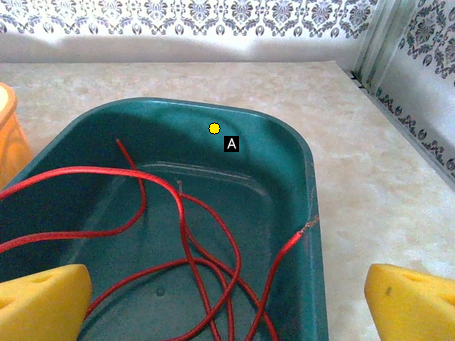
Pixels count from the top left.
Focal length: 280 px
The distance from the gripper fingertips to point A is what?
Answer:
0.147 metres
